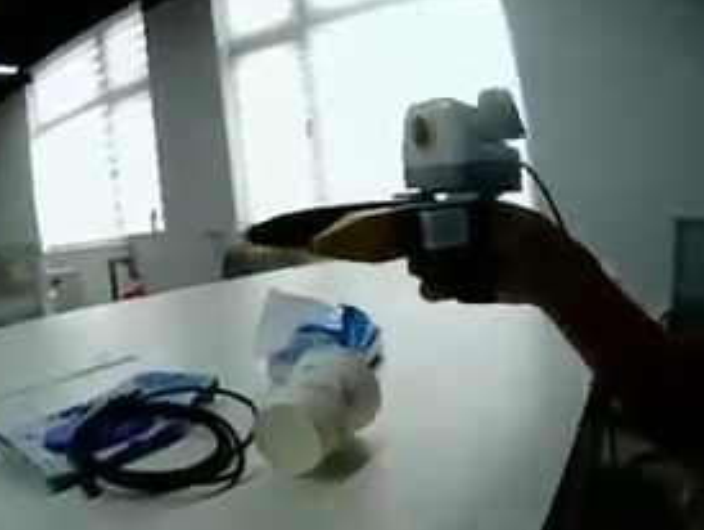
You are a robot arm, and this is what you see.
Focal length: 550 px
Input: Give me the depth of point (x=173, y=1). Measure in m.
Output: 3.31 meters
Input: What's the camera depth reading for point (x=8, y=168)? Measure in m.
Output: 4.54 meters
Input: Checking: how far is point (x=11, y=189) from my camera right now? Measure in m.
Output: 4.54 meters
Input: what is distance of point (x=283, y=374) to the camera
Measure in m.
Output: 0.57 meters
